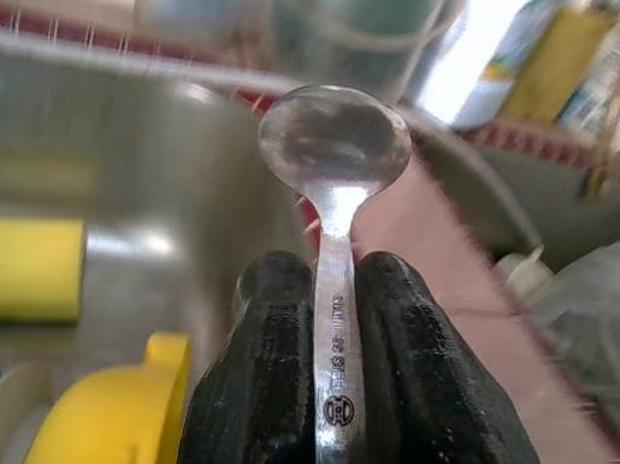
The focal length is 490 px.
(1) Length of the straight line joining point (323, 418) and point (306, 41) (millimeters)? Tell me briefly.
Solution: approx 250 mm
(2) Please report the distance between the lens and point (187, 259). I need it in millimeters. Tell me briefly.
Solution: I'd estimate 346 mm.
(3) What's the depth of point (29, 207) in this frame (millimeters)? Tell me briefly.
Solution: The depth is 329 mm.
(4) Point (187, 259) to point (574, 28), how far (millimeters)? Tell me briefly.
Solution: Roughly 354 mm in a straight line.
